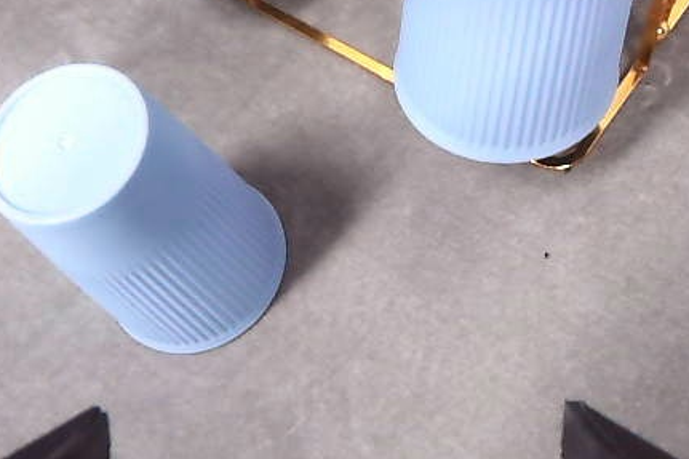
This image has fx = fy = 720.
Input: When adding a border on one side to centre the loose cup, which side gets the border, right or left? Return JSON.
Output: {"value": "left"}
Input: If the hand sits mid-frame, which side of it, right or left, has less room to spare because of the loose cup? Return JSON.
Output: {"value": "left"}
